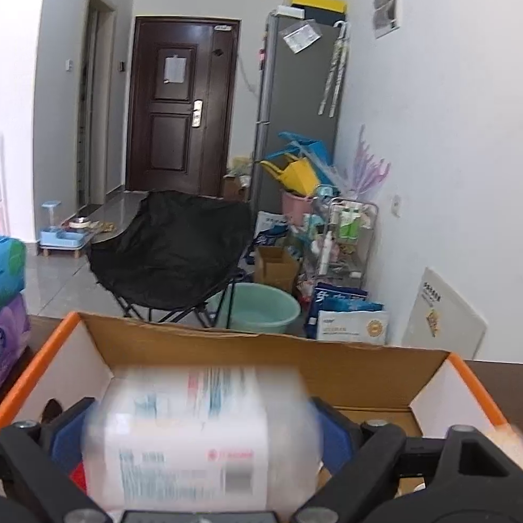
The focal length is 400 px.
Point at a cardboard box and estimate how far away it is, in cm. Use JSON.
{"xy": [277, 269], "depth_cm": 204.1}
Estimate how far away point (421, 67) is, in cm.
121.8
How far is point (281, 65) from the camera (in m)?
2.324
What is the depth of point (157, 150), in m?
4.241
